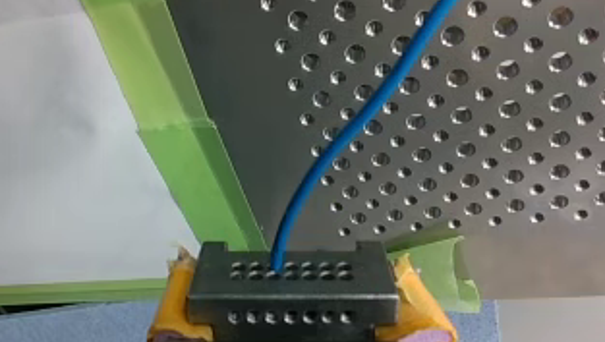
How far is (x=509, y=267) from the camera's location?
0.336 m

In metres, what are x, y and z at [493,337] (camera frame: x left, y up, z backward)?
(-0.137, -0.120, -0.420)

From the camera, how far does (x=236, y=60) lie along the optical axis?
271 mm

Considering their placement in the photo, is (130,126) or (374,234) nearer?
(130,126)

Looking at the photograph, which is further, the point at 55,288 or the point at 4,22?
the point at 55,288

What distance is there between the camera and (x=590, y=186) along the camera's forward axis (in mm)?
288

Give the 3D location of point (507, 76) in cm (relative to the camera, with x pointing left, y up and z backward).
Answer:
(-8.8, 4.1, -25.8)

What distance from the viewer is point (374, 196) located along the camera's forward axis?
0.314 m

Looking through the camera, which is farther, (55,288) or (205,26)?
(55,288)

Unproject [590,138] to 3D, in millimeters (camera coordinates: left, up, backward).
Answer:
(-130, 15, -270)

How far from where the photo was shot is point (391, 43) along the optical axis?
0.253 metres

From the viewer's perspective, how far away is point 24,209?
37.5cm

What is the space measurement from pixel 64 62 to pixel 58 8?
0.029 m

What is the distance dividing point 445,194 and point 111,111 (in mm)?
181

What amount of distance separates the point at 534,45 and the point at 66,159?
252 millimetres

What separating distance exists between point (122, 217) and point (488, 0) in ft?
0.802

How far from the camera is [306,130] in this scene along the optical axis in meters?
0.291

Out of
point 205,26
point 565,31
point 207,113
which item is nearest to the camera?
point 565,31

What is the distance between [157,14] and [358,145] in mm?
115

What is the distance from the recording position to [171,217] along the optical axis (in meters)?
0.354

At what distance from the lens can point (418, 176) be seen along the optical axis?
0.301m

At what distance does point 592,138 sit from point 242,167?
0.170 metres

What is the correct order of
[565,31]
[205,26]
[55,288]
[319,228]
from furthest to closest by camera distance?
[55,288] > [319,228] > [205,26] > [565,31]
